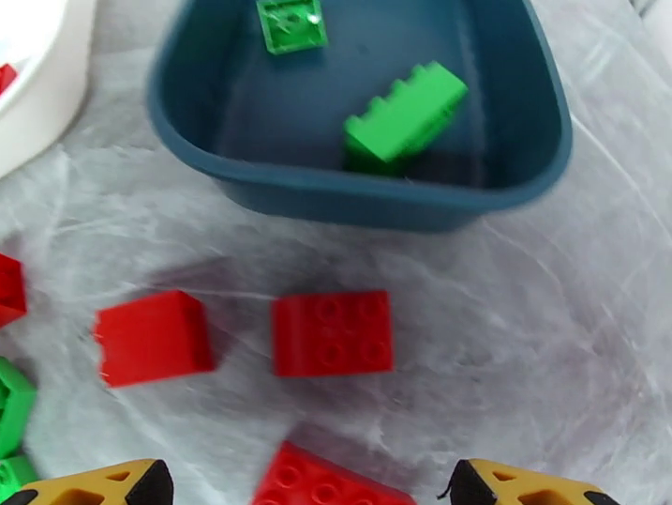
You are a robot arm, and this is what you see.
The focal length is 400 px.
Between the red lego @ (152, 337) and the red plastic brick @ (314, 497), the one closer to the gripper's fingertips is the red plastic brick.
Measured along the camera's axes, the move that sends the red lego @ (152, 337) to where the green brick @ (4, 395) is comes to 10 centimetres to the left, 4 centimetres down and 1 centimetre forward.
